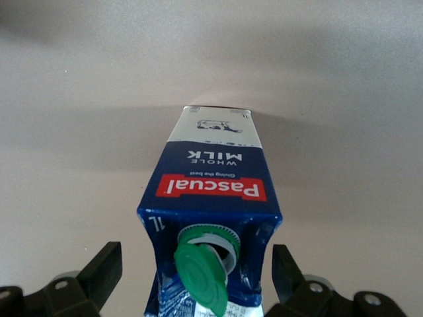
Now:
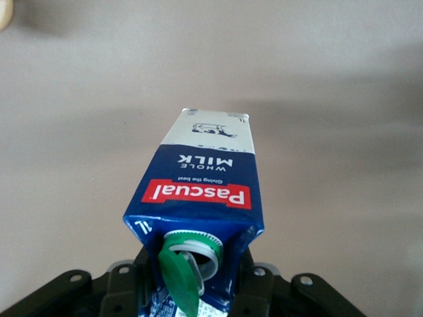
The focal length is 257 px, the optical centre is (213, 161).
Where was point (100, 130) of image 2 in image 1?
[102, 191]
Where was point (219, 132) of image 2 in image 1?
moved
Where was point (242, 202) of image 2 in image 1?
moved
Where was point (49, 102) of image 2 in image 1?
[23, 142]
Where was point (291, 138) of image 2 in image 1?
[388, 234]
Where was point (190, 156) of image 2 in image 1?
moved
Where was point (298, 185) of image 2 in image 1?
[375, 289]
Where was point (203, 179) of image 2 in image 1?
moved
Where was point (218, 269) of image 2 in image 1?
moved
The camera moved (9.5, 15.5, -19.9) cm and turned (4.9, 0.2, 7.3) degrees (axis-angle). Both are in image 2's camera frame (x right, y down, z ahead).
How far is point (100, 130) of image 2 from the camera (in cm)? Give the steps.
Match in image 1: (102, 191)
Lens distortion: small
Without the rotation = (102, 191) rotated by (-4.9, -0.2, -7.3) degrees = (105, 228)
Shift in y = 228 - 130 = 98 px
Pixels from centre = 228 - 161 = 67 px
Depth = (focal length * move down - pixels from centre * move ahead) / shift = (257 * 15.5 - 67 * (-19.9)) / 98 = (3983.5 - (-1333.3)) / 98 = 5316.8 / 98 = 54.3 cm
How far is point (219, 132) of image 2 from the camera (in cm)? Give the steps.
Match in image 1: it moved, so can't triangulate
Estimated depth: about 19.9 cm
